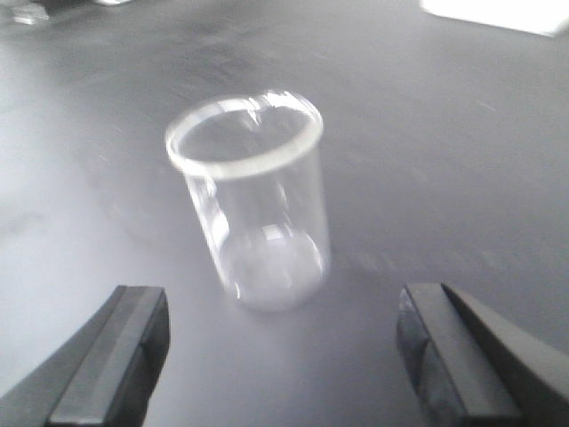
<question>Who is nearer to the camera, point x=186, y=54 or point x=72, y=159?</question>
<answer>Point x=72, y=159</answer>
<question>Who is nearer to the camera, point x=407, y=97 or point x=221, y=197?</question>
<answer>Point x=221, y=197</answer>
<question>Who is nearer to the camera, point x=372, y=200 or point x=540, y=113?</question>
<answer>Point x=372, y=200</answer>
